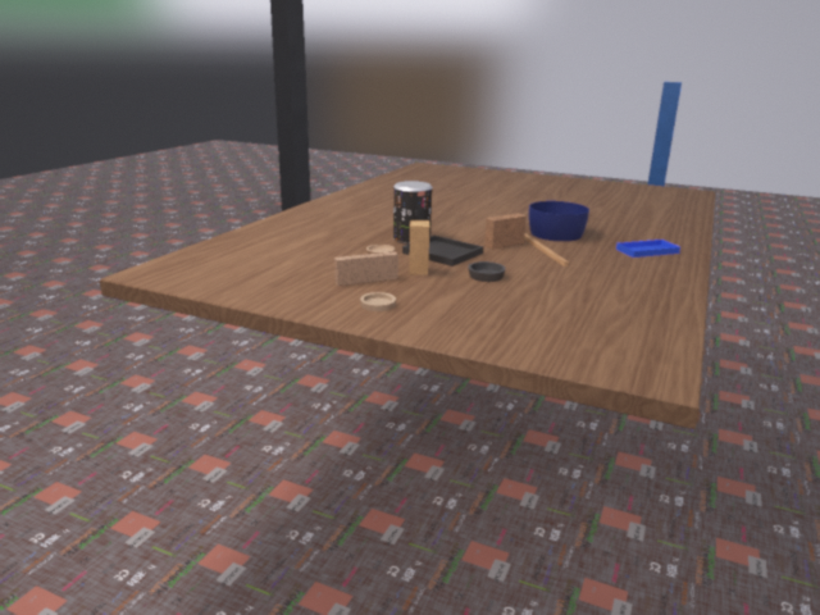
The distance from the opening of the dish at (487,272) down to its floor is 1.2 cm.
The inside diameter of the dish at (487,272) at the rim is 5.5 cm.
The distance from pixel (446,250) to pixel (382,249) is 12.0 cm.
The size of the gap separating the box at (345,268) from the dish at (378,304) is 7.0 cm.
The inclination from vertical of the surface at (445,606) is 90°.
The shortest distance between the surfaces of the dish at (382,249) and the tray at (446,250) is 1.4 cm.
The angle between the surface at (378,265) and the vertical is 0°.
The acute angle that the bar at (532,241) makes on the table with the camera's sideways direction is 76°.
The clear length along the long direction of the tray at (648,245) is 10.1 cm.
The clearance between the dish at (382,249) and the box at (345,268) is 10.5 cm.
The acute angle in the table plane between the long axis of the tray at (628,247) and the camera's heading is 71°.
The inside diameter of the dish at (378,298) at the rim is 4.3 cm.
